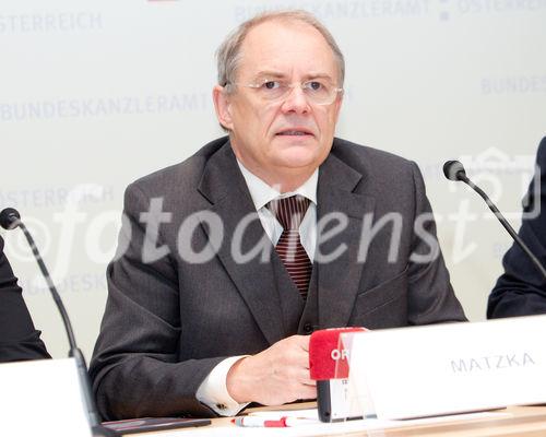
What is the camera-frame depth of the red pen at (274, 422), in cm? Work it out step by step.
Opposite edges: (231, 422), (318, 422)
True size across the view ≈ 11.0 cm
Apparent size = 318 − 231 = 87 px
Focal length ≈ 3360 px
Depth = focal length × true size ÷ apparent size = 3360 × 11.0 ÷ 87 = 424.8 cm
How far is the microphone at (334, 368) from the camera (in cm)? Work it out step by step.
Opposite edges: (355, 327), (320, 420)
True size across the view ≈ 12.4 cm
Apparent size = √((355 − 320)² + (420 − 327)²) = 99 px
Depth = focal length × true size ÷ apparent size = 3360 × 12.4 ÷ 99 = 420.8 cm
